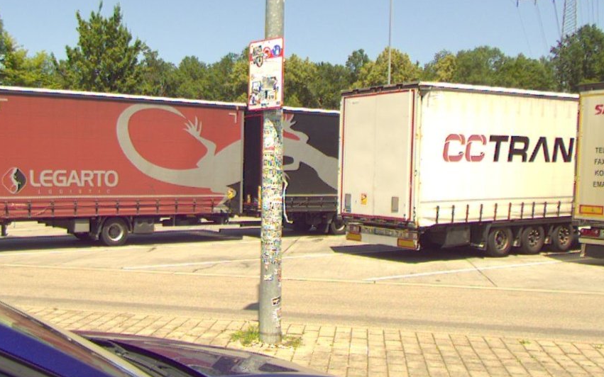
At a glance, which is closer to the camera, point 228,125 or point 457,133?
point 457,133

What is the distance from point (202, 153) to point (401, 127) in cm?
633

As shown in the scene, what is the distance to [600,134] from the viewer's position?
56.6 feet

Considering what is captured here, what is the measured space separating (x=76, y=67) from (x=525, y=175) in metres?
33.9

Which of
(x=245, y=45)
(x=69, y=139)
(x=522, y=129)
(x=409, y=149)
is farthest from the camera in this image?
(x=522, y=129)

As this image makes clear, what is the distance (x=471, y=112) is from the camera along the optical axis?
17701 millimetres

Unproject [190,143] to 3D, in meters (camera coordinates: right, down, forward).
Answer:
(-3.26, -1.25, 20.02)

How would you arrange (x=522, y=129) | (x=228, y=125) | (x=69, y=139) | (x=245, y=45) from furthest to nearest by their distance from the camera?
(x=228, y=125) → (x=522, y=129) → (x=69, y=139) → (x=245, y=45)

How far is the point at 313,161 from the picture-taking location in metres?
23.2

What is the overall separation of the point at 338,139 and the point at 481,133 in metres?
3.36

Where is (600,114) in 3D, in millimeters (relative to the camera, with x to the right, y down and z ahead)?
(6577, -1593, 17264)

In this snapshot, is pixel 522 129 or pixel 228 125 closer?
pixel 522 129

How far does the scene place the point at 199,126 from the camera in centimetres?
2025

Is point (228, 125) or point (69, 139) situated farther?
point (228, 125)

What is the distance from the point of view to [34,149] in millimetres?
16992

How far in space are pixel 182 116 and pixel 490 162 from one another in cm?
822

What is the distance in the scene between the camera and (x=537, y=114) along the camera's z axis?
63.8ft

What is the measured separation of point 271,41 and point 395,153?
10.5m

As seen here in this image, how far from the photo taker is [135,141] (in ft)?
61.7

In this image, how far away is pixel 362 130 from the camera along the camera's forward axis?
17621mm

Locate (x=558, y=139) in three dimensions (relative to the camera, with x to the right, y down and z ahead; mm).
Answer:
(6587, -1227, 19905)

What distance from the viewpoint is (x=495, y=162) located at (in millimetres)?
18417

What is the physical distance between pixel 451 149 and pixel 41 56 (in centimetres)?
3371
